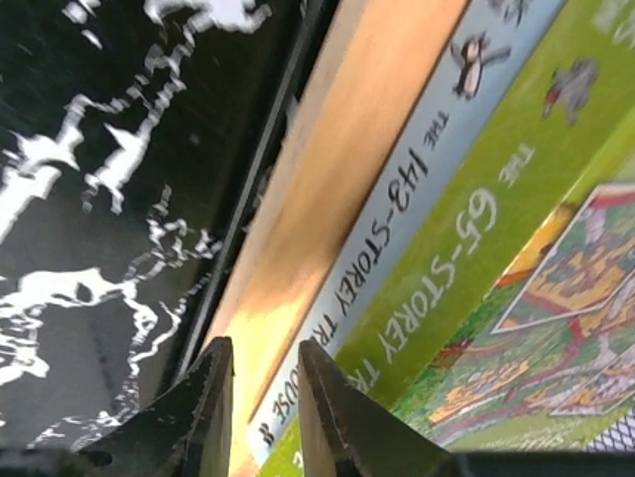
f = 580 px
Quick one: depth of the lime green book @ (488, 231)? That's 4.6 inches.
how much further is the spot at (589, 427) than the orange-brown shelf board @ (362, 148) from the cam 3.3 inches, approximately.
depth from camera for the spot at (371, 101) Roughly 5.0 inches from the viewpoint.
